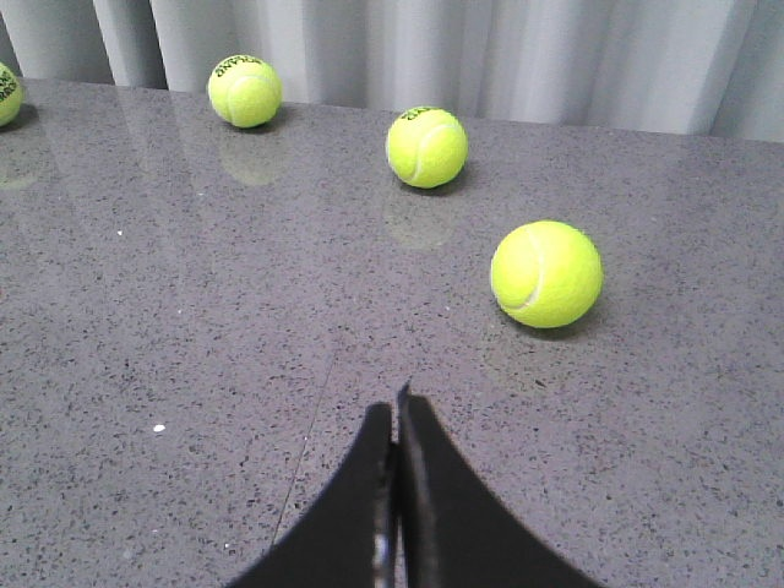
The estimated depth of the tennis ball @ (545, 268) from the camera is 35.2 cm.
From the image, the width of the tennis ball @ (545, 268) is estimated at 6.6 cm.
